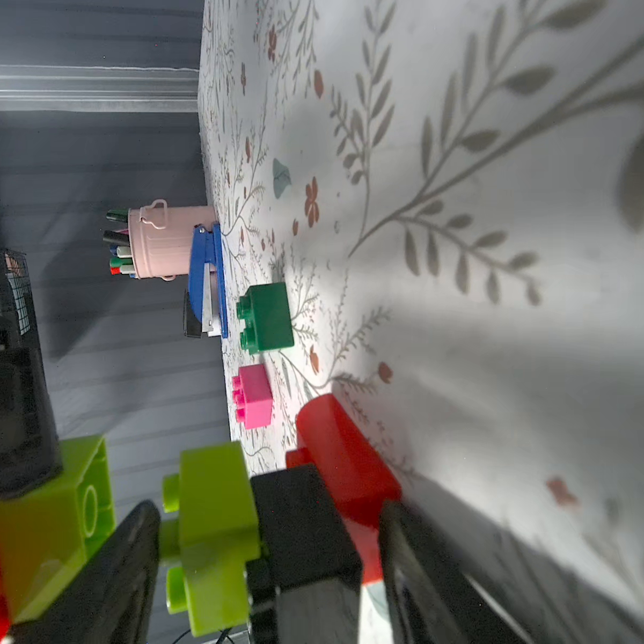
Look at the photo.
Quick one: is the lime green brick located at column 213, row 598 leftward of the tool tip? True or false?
true
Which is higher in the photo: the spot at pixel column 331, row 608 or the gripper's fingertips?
the gripper's fingertips
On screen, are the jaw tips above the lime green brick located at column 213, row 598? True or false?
true
